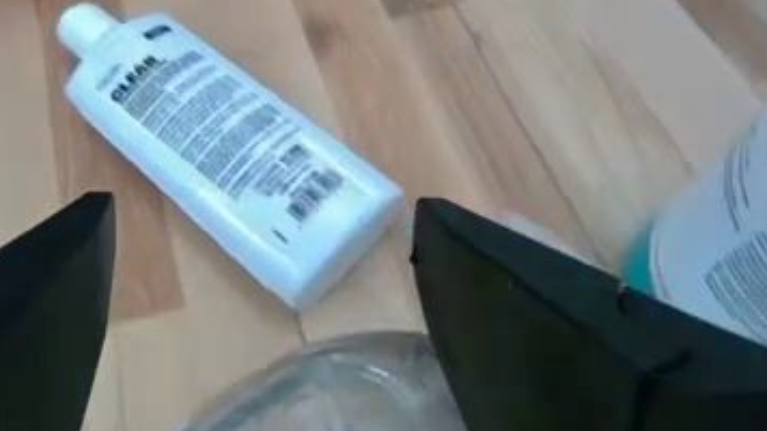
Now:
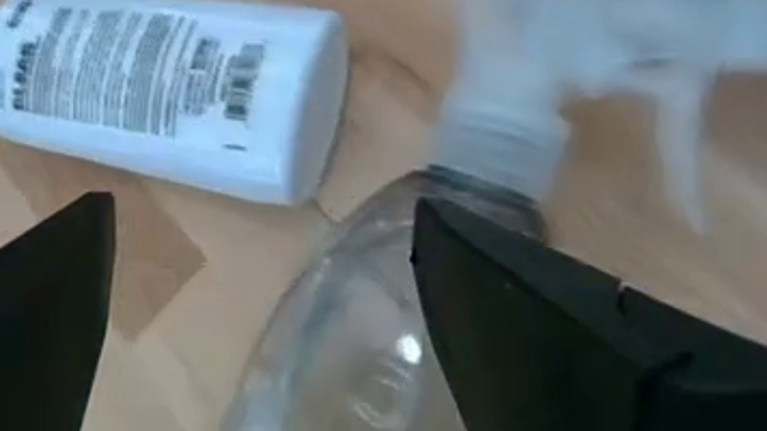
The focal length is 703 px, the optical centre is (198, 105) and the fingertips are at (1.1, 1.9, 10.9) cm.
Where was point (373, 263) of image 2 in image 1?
[328, 382]
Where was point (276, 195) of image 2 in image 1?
[286, 292]
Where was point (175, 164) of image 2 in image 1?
[219, 221]
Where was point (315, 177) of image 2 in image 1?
[316, 297]
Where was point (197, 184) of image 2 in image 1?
[225, 246]
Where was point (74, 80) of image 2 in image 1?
[176, 108]
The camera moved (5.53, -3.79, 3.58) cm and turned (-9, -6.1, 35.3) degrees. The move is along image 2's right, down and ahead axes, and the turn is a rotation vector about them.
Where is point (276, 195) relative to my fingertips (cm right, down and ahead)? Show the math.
In image 1: (286, 292)
Lens distortion: small
With the camera's turn undone = (286, 292) rotated by (9, 6.1, -35.3) degrees = (416, 80)
Parallax in x = 416 - 276 = 140 px
Pixels from centre = 416 - 198 = 218 px
Depth = (focal length * move right - pixels from centre * move ahead) / parallax = (703 * 5.53 - 218 * 3.58) / 140 = (3887.59 - 780.44) / 140 = 3107.15 / 140 = 22.2 cm
Right of the camera = (x - centre x) * depth / focal length = (276 - 198) * 22.2 / 703 = 2.5 cm
Down from the camera = (y - centre y) * depth / focal length = (195 - 105) * 22.2 / 703 = 2.8 cm
Offset = (right, down, depth) - fingertips = (2.5, 2.8, 22.2) - (1.1, 1.9, 10.9) = (1.4, 0.9, 11.3) cm
Would closing now pinch that exact spot? no
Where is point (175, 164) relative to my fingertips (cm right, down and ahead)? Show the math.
In image 1: (219, 221)
Lens distortion: small
With the camera's turn undone = (219, 221) rotated by (9, 6.1, -35.3) degrees = (320, 61)
Parallax in x = 320 - 175 = 145 px
Pixels from centre = 320 - 198 = 122 px
Depth = (focal length * move right - pixels from centre * move ahead) / parallax = (703 * 5.53 - 122 * 3.58) / 145 = (3887.59 - 436.76) / 145 = 3450.83 / 145 = 23.8 cm
Right of the camera = (x - centre x) * depth / focal length = (175 - 198) * 23.8 / 703 = -0.8 cm
Down from the camera = (y - centre y) * depth / focal length = (164 - 105) * 23.8 / 703 = 2.0 cm
Offset = (right, down, depth) - fingertips = (-0.8, 2.0, 23.8) - (1.1, 1.9, 10.9) = (-1.9, 0.1, 12.9) cm
Would closing now pinch that exact spot? no
